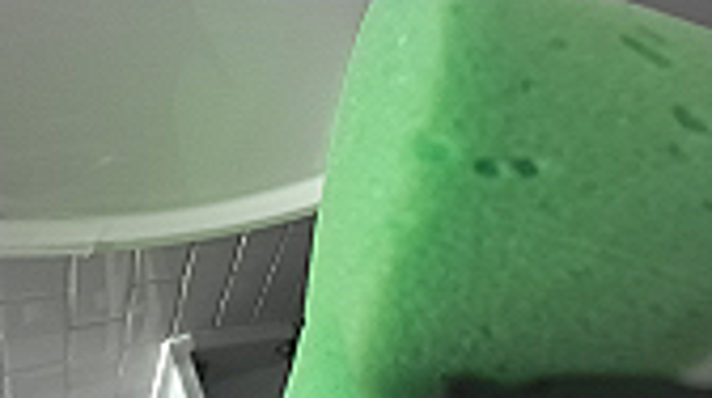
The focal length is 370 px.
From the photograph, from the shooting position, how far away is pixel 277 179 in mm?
229

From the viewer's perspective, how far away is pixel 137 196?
0.210 meters

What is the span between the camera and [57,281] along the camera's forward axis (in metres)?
0.533

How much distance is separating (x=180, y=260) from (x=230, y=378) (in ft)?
1.245

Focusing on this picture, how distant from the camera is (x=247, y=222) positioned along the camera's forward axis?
0.222 m

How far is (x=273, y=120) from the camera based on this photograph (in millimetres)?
218

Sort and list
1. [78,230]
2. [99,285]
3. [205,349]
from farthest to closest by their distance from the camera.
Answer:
[205,349]
[99,285]
[78,230]

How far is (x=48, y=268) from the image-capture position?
515 mm

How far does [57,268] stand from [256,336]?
0.420 meters

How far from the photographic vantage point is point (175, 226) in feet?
0.697

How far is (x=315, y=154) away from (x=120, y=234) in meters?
0.118

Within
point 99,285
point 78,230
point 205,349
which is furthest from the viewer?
point 205,349

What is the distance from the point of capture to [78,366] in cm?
65.7

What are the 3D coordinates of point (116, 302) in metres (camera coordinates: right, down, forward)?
(-0.381, 0.167, 0.612)

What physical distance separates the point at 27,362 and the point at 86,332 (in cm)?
9.2

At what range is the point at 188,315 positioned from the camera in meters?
0.714

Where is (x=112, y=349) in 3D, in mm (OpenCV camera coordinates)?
(-425, 268, 670)

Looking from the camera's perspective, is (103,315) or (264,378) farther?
(264,378)

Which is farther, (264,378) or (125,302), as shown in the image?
(264,378)

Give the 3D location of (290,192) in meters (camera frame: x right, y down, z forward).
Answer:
(-0.035, -0.006, 0.231)

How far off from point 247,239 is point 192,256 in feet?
0.314

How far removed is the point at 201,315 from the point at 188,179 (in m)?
0.600

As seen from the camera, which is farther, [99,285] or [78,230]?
[99,285]
